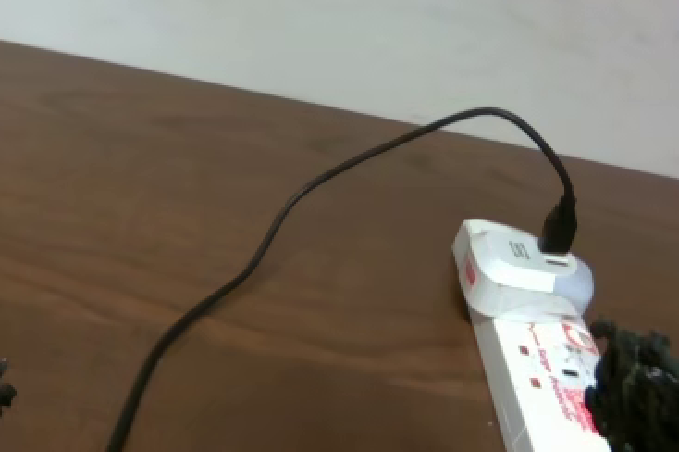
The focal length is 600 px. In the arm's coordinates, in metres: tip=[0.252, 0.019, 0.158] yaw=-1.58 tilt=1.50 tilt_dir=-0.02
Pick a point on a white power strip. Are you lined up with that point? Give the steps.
White power strip: pixel (526, 288)
Spot straight below the gripper: below the image
Error right in the image ≈ 0.153 m
Error up in the image ≈ 0.193 m
Image right, in the arm's axes = (cos(yaw), sin(yaw)) = (cos(-1.58), sin(-1.58)) = (-0.009, -1.000)
Image up, in the arm's axes = (-sin(yaw), cos(yaw)) = (1.000, -0.009)
Move = error right × image right + error up × image up = 0.153 × (-0.009, -1.000) + 0.193 × (1.000, -0.009) = (0.192, -0.155) m
New position = tip + move = (0.252, 0.019) + (0.192, -0.155) = (0.444, -0.136) m
Length of the move = √(0.192² + (-0.155)²) = 0.247 m
Lined up (within 0.02 m)? 0.247 ≥ 0.02, so no
